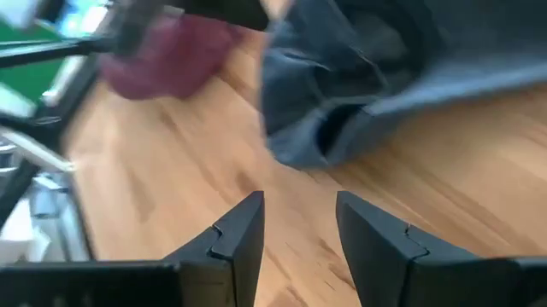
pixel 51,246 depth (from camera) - 95.1 in
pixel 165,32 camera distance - 12.5 in
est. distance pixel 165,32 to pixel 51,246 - 116.5 in
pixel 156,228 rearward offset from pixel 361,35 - 4.3 in
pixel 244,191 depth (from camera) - 11.5 in
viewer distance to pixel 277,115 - 10.0 in
